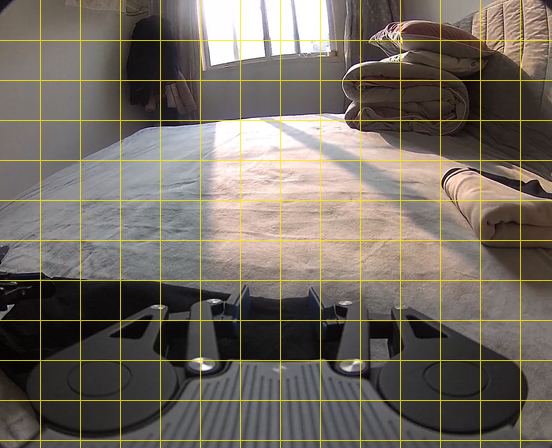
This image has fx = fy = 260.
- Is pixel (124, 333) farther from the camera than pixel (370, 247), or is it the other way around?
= pixel (370, 247)
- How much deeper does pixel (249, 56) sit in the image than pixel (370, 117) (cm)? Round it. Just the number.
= 138
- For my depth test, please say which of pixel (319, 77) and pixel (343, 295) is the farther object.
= pixel (319, 77)
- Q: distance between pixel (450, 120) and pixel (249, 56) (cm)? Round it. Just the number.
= 223
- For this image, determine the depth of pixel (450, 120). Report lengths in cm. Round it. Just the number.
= 72
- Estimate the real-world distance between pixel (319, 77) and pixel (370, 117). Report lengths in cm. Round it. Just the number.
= 163
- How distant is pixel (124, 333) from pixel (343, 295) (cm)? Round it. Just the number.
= 17
